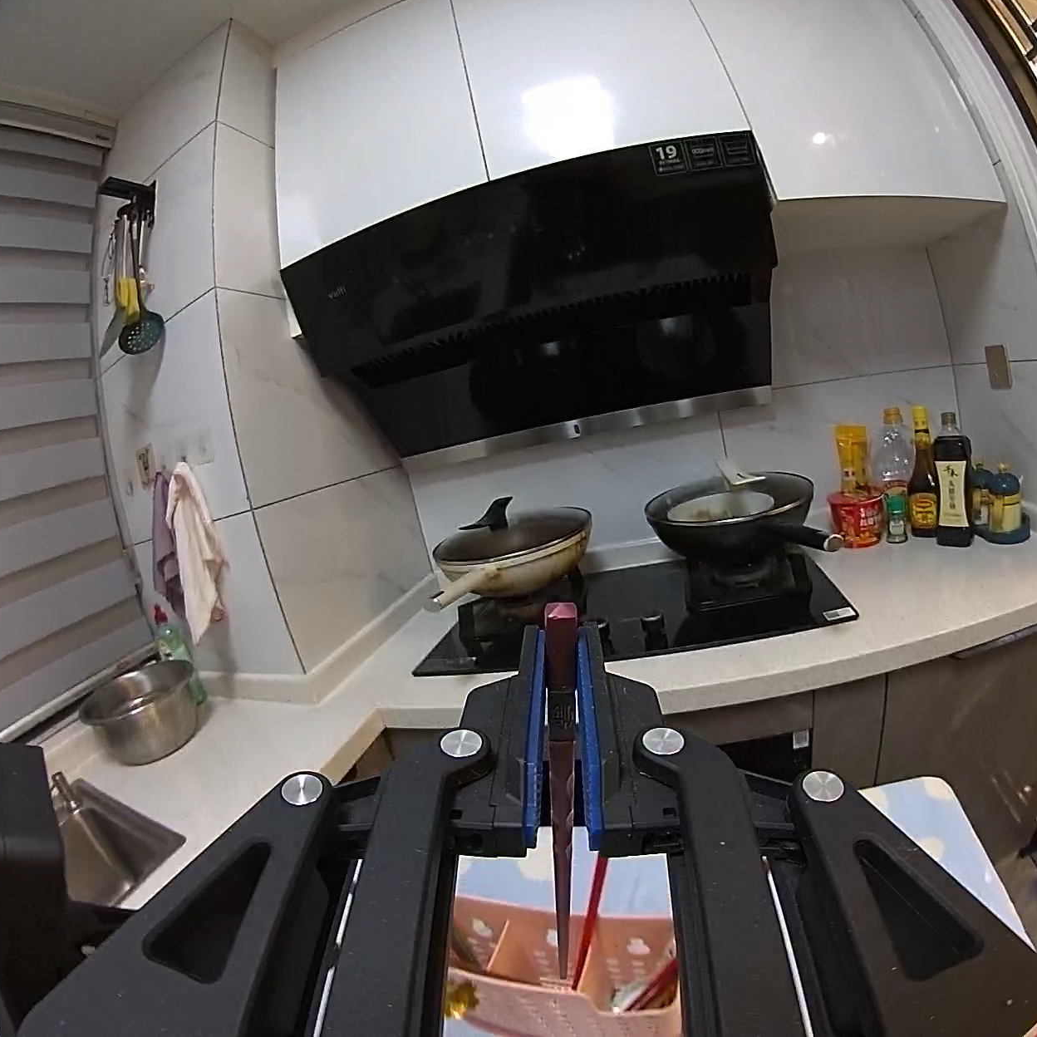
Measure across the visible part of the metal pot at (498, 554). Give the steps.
Real span: about 29.9 cm
Edges: (434, 559), (590, 532)
Apparent span = sqrt((590 - 434)^2 + (559 - 532)^2) = 158 px
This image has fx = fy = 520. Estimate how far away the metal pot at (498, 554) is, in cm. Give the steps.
Depth = focal length * real span / apparent span = 520 * 29.9 / 158 = 98.4 cm
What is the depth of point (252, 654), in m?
0.812
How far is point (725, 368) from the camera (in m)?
1.015
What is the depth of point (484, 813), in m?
0.065
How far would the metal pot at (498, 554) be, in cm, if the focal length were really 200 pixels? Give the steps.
Depth = focal length * real span / apparent span = 200 * 29.9 / 158 = 37.8 cm
